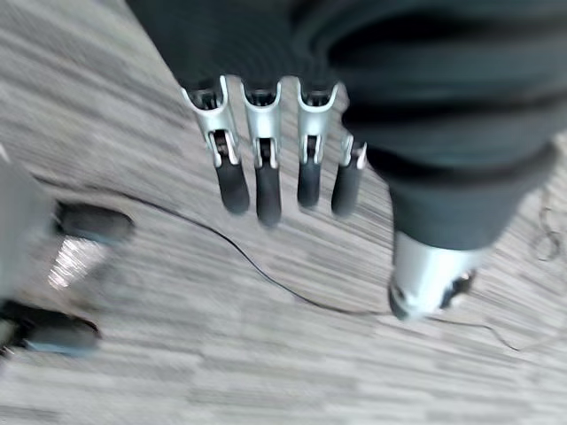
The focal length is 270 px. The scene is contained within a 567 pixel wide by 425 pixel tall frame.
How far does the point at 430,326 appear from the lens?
0.913 m

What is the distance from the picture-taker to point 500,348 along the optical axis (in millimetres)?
1061

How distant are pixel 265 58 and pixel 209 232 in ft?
1.926

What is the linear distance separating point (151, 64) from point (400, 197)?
0.647 m

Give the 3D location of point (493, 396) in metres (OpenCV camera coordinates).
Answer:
(0.790, 0.689, 1.037)

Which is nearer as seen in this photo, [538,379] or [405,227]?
[405,227]

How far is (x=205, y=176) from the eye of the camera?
0.591 meters

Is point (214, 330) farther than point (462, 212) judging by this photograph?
Yes

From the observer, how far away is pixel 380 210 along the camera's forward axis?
825mm

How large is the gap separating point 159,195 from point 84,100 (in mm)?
218

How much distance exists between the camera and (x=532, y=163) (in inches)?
3.37

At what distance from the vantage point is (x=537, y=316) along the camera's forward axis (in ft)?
3.869

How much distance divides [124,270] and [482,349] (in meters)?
1.230

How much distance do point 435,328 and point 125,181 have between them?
3.336ft

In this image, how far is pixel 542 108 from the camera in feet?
0.213

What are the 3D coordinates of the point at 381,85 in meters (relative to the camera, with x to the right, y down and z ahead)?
(0.022, -0.033, 0.065)

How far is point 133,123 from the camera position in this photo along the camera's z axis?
0.534 metres

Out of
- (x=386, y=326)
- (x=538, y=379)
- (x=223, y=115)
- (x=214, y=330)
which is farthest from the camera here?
(x=538, y=379)

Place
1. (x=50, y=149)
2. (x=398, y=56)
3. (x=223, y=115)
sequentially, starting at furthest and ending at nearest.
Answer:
(x=50, y=149) → (x=223, y=115) → (x=398, y=56)

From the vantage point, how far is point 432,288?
0.164m

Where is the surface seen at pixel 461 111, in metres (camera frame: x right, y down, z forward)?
(0.040, -0.025, 0.062)

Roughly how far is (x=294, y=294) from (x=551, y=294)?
52.01 inches

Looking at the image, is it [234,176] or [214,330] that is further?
[214,330]
